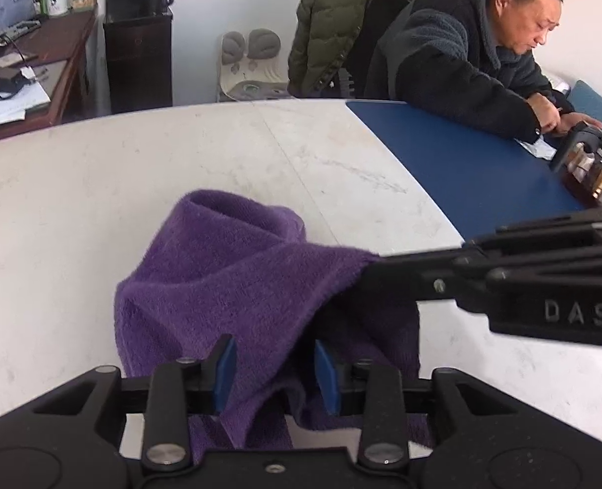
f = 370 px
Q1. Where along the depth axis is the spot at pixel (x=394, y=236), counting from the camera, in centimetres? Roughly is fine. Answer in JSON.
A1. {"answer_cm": 38}

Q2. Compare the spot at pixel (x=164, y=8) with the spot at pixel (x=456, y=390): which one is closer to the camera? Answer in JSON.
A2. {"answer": "spot at pixel (x=456, y=390)"}

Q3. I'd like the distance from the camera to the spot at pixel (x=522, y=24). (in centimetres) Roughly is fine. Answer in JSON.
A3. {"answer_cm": 63}

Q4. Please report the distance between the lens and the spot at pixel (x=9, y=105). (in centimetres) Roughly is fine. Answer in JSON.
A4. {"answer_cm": 50}

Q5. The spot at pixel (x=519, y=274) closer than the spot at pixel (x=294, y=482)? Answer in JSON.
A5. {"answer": false}

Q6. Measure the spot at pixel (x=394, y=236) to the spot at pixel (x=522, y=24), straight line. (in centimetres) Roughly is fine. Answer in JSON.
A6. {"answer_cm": 71}

